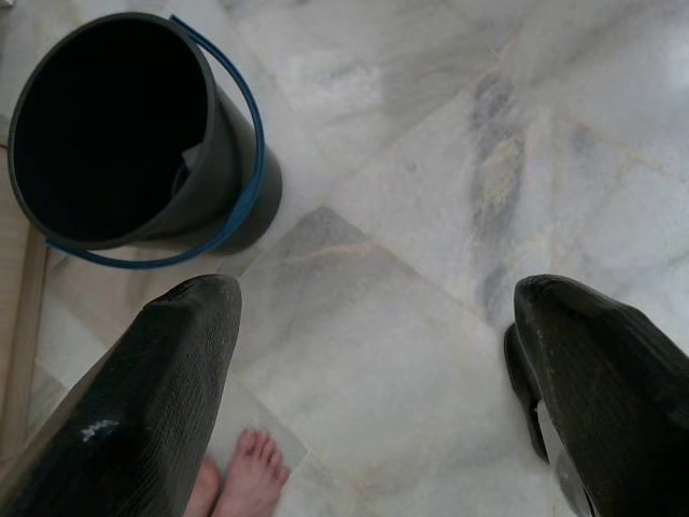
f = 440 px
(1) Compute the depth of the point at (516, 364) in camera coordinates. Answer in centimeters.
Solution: 60.3 cm.
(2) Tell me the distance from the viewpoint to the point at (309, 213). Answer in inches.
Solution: Estimated at 28.7 in.
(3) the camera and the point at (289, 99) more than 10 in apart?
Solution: Yes.
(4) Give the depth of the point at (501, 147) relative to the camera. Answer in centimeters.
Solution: Roughly 66.4 cm.
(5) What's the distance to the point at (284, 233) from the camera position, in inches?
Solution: The point at (284, 233) sits about 29.0 in away.
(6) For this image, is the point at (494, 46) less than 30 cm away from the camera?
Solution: No.
